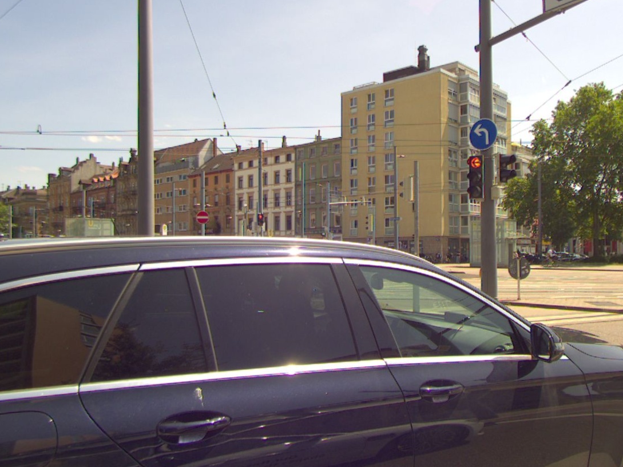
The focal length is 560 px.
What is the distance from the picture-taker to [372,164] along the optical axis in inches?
2949

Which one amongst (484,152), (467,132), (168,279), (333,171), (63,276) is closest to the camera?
(63,276)

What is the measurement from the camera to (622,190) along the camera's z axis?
72.2 metres

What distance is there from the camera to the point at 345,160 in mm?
78163

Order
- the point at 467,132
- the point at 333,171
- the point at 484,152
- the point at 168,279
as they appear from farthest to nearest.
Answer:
1. the point at 333,171
2. the point at 484,152
3. the point at 467,132
4. the point at 168,279

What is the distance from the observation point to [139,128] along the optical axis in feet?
30.0

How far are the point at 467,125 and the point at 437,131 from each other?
195 feet

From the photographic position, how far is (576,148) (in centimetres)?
6379

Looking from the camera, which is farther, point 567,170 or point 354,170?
point 354,170

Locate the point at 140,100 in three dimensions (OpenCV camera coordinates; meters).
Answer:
(-2.80, -2.08, 9.22)

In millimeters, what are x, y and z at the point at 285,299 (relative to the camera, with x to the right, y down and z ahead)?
(-144, 362, 3164)

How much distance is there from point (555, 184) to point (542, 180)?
2064mm

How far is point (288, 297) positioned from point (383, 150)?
72.7 meters

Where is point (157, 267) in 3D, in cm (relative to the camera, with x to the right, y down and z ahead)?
(-53, 11, 193)

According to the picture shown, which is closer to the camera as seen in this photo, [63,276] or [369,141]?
[63,276]

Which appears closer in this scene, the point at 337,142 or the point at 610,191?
the point at 610,191

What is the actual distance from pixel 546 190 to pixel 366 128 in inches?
946

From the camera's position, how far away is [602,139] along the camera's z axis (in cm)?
5910

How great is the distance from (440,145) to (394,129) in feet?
22.2

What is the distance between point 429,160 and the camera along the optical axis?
227 ft

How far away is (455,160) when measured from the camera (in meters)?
71.8

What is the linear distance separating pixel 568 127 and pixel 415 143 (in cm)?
1751

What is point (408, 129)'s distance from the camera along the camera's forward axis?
71.2 m
